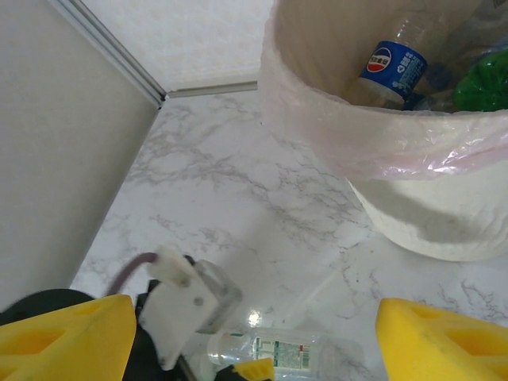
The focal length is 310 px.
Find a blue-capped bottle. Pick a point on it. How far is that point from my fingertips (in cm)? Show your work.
Where the fingertips would meet: pixel (255, 313), depth ≈ 9.3 cm
Blue-capped bottle: pixel (413, 36), depth ≈ 31.8 cm
Forward = object depth - fingertip depth = 31.8 - 9.3 = 22.5 cm
Right of the fingertips ≈ 16.4 cm
Down from the fingertips ≈ -19.7 cm
Distance = sqrt(forward^2 + right^2 + down^2) = sqrt(22.5^2 + 16.4^2 + (-19.7)^2) = 34.1 cm
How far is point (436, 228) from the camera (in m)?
0.28
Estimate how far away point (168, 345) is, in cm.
22.9
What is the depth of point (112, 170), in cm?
80.3
